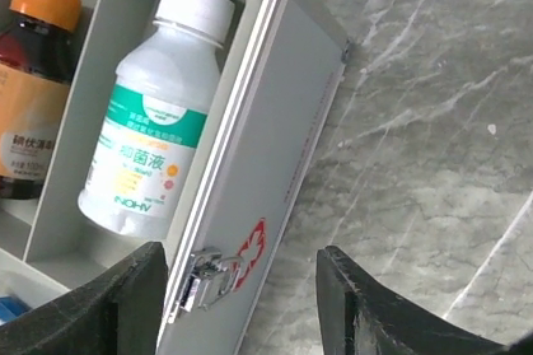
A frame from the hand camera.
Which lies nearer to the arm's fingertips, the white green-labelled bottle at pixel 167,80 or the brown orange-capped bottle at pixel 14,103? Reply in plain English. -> The hand is nearer to either the white green-labelled bottle at pixel 167,80 or the brown orange-capped bottle at pixel 14,103, and that one is the white green-labelled bottle.
